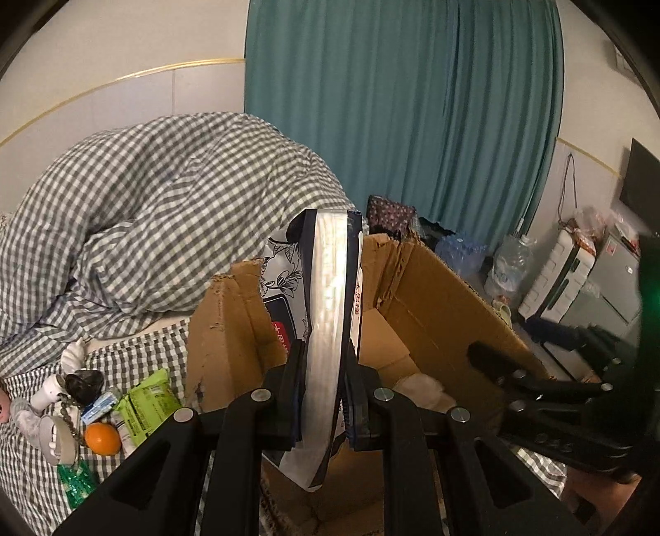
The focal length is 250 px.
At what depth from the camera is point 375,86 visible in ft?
3.993

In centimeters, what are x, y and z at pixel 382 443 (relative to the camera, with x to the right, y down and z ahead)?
(1.9, 4.9, 6.4)

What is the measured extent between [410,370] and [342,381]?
0.280m

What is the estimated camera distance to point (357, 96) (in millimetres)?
1226

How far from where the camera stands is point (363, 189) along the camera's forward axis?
1743 mm

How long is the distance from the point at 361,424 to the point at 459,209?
7.458 feet

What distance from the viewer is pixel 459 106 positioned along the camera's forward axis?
1.426 metres

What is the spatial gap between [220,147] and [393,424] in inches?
18.36

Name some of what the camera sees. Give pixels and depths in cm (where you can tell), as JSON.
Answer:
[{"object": "heaped checked duvet", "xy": [173, 215], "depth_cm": 31.7}, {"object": "green packet", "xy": [147, 405], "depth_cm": 24.0}, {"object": "dark blue tissue pack", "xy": [330, 313], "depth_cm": 10.1}, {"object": "small blue packet", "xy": [97, 405]}]

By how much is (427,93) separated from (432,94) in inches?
1.73

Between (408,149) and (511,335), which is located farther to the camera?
(408,149)

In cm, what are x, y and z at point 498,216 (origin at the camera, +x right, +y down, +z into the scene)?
(136.0, -50.5, 155.7)

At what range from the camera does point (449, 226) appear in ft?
6.660

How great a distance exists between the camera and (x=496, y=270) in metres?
1.354

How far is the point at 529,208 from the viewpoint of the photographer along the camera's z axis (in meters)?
1.299

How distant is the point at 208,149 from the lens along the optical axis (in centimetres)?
38.0

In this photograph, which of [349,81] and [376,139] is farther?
[376,139]

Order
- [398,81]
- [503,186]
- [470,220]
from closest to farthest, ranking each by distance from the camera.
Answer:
[398,81]
[503,186]
[470,220]
